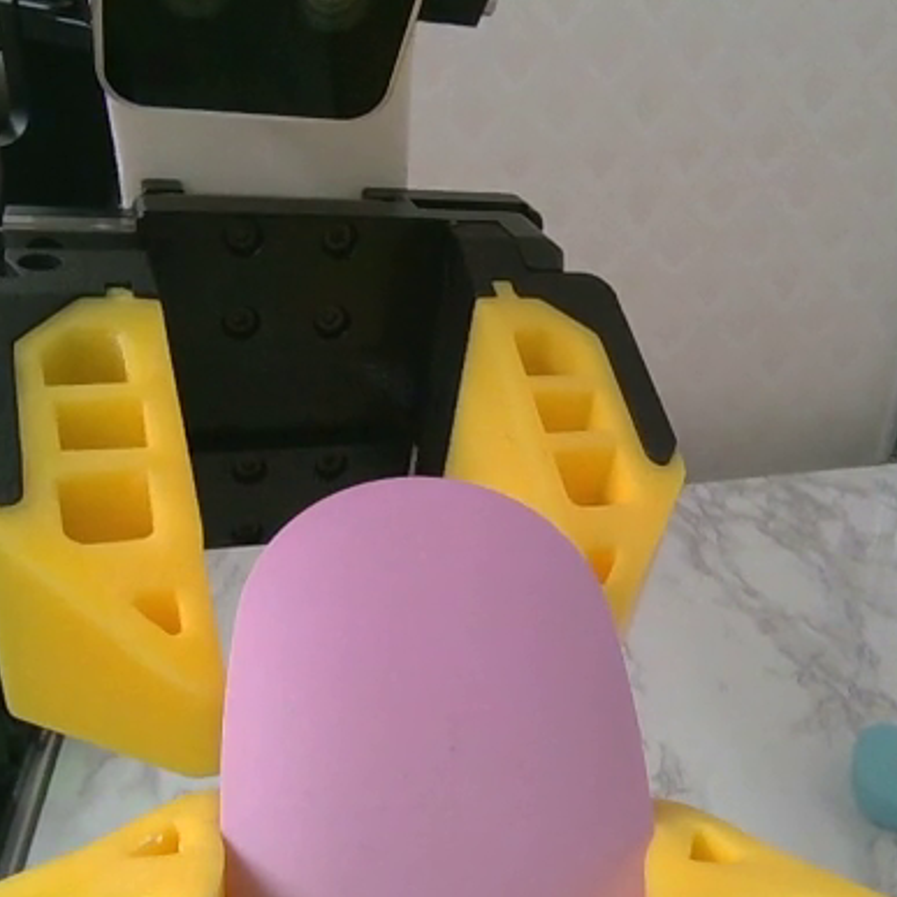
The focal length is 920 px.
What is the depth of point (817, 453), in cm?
87.0
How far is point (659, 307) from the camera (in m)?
0.770
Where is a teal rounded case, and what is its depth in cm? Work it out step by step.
Location: (891, 777)
Opposite edges: (895, 724), (895, 833)
Apparent size = 833 − 724 = 109 px
Real size ≈ 6.0 cm
Depth = focal length × real size / apparent size = 920 × 6.0 / 109 = 50.6 cm
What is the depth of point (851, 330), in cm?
80.5
